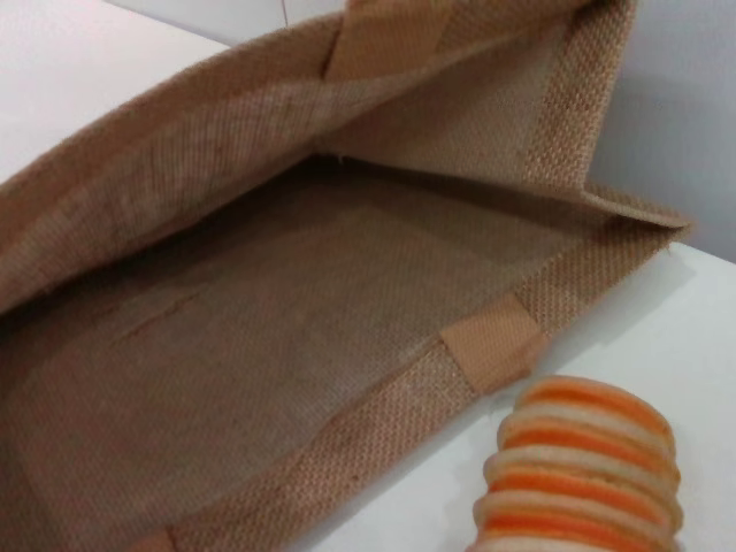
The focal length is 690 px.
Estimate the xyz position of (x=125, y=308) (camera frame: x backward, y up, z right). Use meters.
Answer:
(-0.297, -0.013, -0.106)

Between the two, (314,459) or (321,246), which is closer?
(314,459)

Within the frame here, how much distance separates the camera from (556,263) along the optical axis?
28.5cm

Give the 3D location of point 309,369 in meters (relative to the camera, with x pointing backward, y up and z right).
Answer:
(-0.263, -0.035, -0.025)

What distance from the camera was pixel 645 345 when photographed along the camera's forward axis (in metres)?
0.261

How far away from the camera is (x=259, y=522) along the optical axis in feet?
0.723

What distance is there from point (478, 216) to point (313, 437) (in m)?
0.127

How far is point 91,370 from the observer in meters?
0.274

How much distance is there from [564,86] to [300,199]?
0.149m

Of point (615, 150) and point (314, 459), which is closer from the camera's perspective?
point (314, 459)

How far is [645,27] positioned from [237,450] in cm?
24.7

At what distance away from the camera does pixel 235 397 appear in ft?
0.845

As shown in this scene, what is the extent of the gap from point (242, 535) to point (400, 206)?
16.5cm

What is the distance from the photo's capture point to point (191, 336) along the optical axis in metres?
0.282

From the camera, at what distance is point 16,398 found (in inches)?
10.54

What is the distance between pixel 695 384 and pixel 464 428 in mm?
83

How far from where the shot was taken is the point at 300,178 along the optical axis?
352 millimetres

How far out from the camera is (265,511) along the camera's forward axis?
0.731ft

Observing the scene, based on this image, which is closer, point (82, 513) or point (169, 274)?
point (82, 513)

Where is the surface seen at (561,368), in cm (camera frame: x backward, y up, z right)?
(-25.6, -3.3, 6.8)

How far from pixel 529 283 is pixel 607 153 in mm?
114
